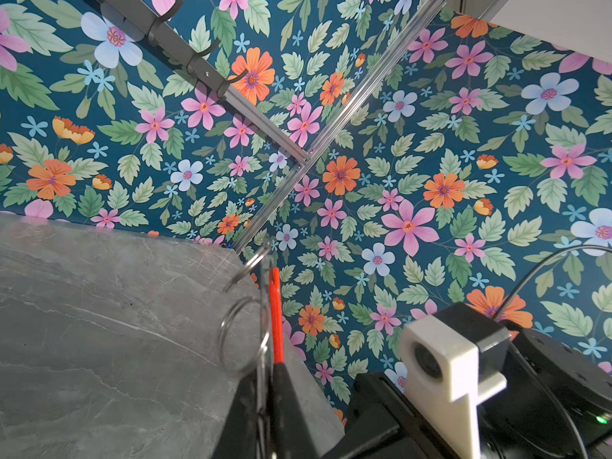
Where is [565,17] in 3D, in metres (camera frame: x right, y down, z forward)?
(0.614, -0.477, 0.733)

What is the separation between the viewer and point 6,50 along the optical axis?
29.3 centimetres

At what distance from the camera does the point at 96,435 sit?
0.29 metres

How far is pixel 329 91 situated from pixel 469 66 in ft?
1.18

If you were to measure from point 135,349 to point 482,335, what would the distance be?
0.47 metres

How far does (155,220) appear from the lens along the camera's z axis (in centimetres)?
63.7

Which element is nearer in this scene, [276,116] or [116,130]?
[116,130]

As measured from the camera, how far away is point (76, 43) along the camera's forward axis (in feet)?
1.11

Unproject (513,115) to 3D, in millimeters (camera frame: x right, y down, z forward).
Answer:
(480, -251, 693)

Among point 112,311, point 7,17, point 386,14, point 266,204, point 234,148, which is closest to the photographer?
point 7,17

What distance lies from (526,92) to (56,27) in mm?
936

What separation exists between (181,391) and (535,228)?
79.2 cm

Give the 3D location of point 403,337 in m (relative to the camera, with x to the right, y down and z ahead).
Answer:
(0.057, 0.061, 0.166)

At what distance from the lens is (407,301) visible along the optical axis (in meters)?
0.73

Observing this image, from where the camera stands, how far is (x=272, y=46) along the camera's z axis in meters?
0.55

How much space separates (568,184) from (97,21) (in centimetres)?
92.7

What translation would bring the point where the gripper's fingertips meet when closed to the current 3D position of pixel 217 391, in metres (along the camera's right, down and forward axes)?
(-0.154, 0.236, 0.371)

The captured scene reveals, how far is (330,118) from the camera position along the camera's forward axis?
2.796ft

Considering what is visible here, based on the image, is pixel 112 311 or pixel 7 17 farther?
pixel 112 311

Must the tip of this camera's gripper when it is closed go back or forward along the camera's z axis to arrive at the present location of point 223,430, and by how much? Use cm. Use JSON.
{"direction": "back", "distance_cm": 2.9}

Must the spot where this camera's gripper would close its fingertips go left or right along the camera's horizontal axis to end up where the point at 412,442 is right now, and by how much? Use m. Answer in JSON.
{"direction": "right", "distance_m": 0.080}

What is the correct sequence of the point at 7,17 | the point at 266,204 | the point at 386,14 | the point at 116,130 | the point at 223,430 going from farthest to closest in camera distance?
the point at 266,204 > the point at 386,14 > the point at 116,130 > the point at 7,17 > the point at 223,430

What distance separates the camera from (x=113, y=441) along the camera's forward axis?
0.30 m

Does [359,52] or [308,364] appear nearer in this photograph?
[359,52]

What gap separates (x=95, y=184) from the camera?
47.8 cm

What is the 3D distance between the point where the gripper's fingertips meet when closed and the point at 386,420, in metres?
0.13

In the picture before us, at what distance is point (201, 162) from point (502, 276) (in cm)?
75.5
